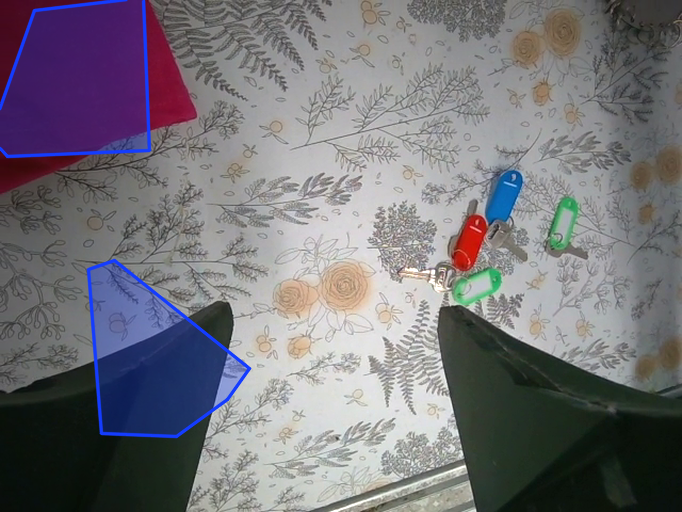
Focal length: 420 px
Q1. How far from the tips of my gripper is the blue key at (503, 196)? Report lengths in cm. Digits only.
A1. 25.2

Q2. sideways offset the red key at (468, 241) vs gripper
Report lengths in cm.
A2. 10.8 to the right

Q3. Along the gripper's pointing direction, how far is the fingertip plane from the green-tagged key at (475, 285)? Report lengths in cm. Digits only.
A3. 13.0

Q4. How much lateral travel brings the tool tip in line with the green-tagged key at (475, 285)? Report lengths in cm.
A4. 11.8 to the right

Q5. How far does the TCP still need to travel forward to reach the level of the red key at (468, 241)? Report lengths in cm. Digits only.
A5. 15.2

